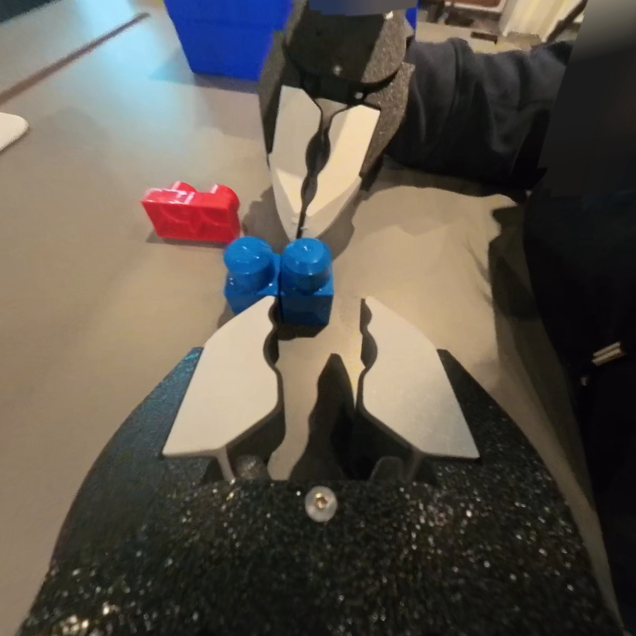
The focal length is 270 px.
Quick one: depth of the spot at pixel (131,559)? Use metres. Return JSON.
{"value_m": 0.043}

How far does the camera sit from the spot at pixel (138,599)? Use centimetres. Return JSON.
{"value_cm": 3.9}

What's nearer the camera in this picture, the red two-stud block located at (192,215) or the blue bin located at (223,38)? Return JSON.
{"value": "red two-stud block"}

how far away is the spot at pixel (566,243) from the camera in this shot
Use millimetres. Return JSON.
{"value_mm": 175}

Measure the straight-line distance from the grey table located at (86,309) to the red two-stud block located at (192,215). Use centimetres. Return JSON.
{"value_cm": 10.0}

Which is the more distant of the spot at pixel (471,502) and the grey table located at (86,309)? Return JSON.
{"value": "grey table located at (86,309)"}

